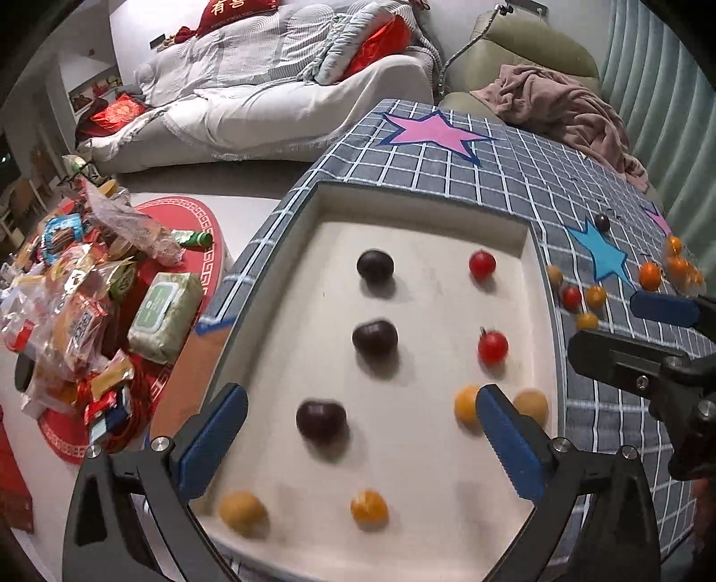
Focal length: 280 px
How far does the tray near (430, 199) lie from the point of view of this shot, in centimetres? 22.9 centimetres
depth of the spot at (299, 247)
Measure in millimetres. 224 millimetres
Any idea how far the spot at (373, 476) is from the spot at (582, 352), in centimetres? 12.8 centimetres
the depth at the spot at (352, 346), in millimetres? 185 millimetres
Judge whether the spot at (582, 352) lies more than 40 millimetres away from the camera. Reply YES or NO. YES
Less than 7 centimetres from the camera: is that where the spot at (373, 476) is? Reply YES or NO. NO
